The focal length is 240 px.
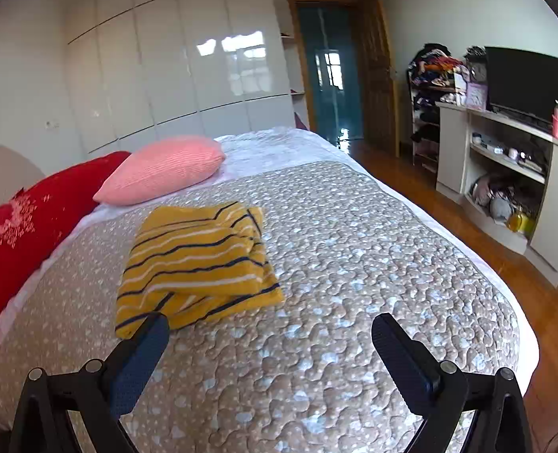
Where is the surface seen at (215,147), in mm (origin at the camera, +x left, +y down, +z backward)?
(183, -233, -673)

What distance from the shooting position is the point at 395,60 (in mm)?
1885

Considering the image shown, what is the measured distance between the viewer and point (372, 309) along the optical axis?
9.58 inches

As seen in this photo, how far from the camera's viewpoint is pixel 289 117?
223.5 cm

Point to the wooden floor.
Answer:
[453, 231]

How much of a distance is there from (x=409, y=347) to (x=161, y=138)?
245.1cm

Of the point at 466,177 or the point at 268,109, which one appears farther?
the point at 268,109

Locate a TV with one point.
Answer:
(532, 88)

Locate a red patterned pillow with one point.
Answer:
[5, 242]

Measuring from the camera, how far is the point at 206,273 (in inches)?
9.97

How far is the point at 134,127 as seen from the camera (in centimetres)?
191.0

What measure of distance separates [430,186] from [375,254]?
1817mm

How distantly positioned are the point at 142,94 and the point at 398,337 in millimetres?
2498

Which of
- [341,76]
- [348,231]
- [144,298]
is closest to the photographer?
[144,298]

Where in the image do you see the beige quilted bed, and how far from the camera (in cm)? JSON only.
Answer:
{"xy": [354, 267], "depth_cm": 30.8}

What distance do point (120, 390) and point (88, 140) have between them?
2.728 m

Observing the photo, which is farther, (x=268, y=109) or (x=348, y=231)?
(x=268, y=109)

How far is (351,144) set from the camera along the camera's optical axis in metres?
3.020

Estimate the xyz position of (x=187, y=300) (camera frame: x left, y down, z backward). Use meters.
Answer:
(0.102, 0.081, -0.250)

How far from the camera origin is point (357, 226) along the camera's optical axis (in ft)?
1.268

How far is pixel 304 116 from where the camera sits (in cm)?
272.9

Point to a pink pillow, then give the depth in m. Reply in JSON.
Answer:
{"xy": [164, 171], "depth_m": 0.646}
